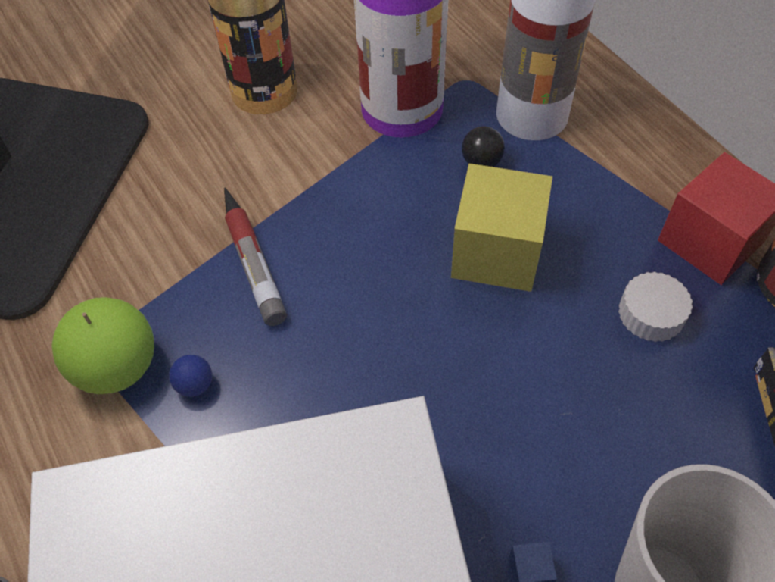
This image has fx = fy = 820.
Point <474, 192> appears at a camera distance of 564 mm.
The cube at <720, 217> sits 551 mm from the camera.
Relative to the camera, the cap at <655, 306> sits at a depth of 558 mm.
